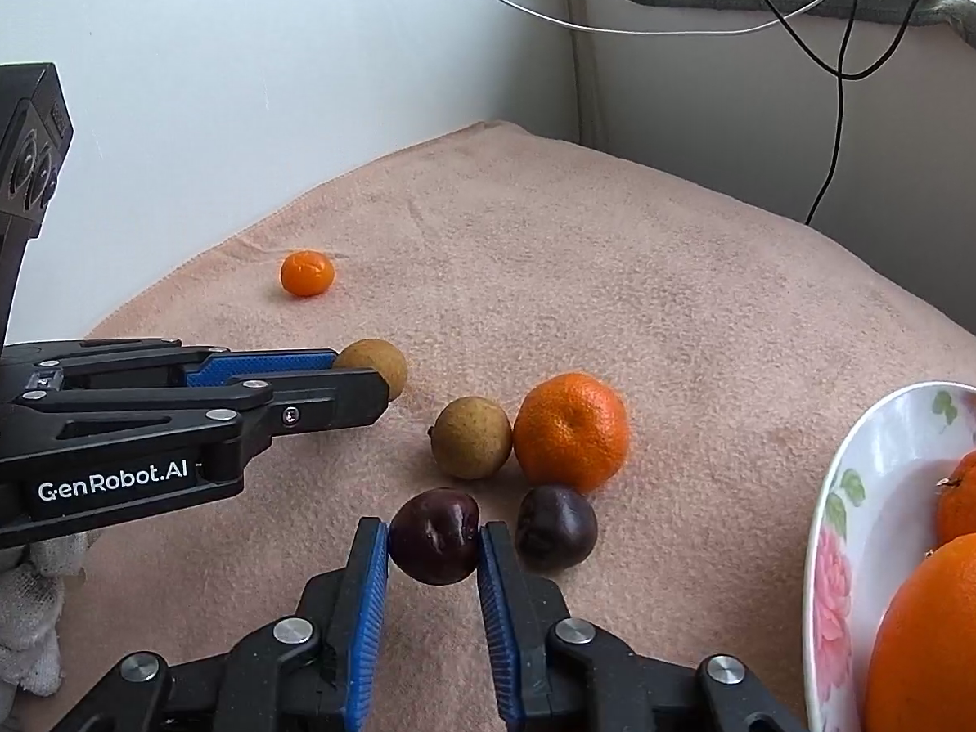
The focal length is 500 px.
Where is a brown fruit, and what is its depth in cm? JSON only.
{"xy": [470, 435], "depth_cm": 15.5}
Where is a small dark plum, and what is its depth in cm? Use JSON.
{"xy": [434, 527], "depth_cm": 11.6}
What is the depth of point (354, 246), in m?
0.281
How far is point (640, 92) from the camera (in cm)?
37.7
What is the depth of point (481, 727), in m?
0.111
